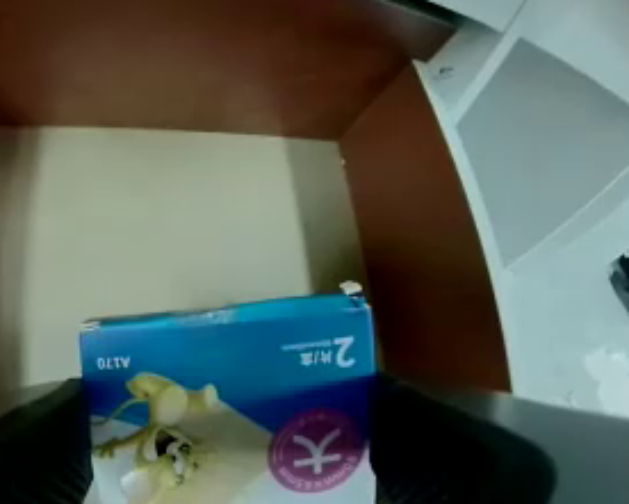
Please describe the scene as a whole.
A blue and white cardboard box, printed with a yellow cartoon animal and a purple circle, appears upside down between two dark gripper fingers. Behind it is an open compartment with reddish-brown sides and a pale base. White and grey surfaces are visible on the right.
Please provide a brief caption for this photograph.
Gripper holding a blue and white box
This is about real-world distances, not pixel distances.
What is the distance between the spot at pixel [58, 69] and the spot at pixel [281, 92], measured point to point?
Roughly 14.1 cm.
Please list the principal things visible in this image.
Printed cardboard box, dark gripper fingers, brown-sided compartment, white and grey surfaces
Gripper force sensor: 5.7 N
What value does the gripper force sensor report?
The gripper force sensor reports 5.7 N.
